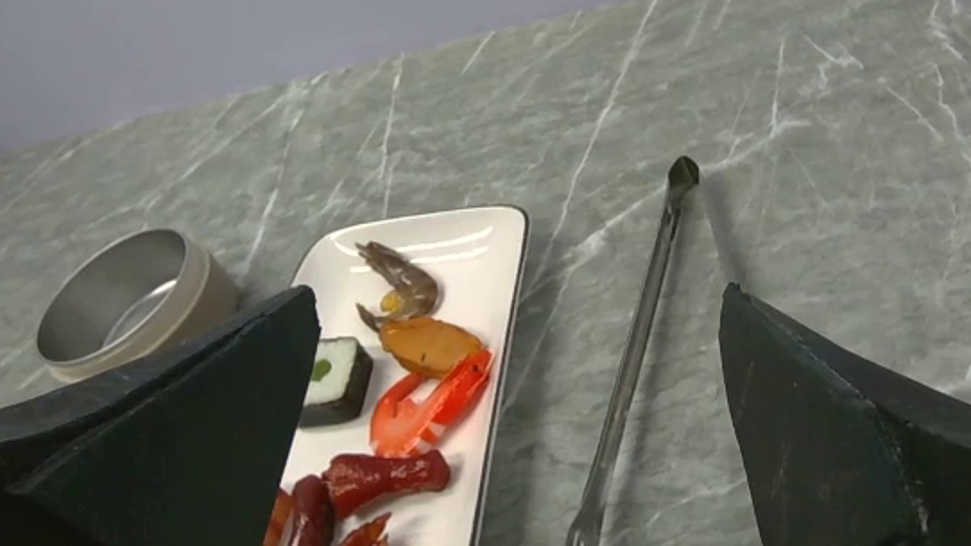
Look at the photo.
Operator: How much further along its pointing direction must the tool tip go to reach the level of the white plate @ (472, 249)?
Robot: Roughly 0.173 m.
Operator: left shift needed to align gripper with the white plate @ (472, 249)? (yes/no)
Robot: Yes.
